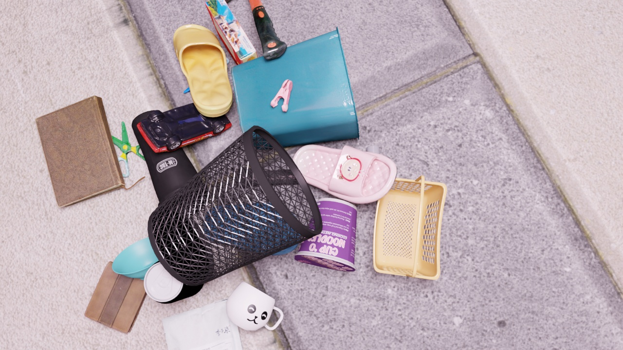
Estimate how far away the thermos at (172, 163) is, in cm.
92.3
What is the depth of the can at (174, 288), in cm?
85.6
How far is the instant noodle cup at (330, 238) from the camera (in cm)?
89.3
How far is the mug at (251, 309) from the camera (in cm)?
87.9
